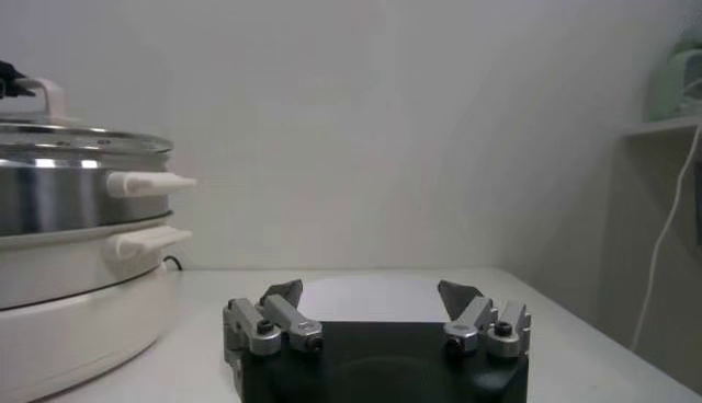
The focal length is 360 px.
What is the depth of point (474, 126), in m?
0.721
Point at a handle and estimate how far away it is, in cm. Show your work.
Pixel: (127, 184)
Endpoints: (106, 184), (194, 184)
Span in the image = 194 - 106 = 88 px
Physical span ≈ 8.8 cm
Depth = focal length × physical span / span in the image = 360 × 8.8 / 88 = 36.0 cm
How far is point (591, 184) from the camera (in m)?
0.737
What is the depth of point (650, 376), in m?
0.343
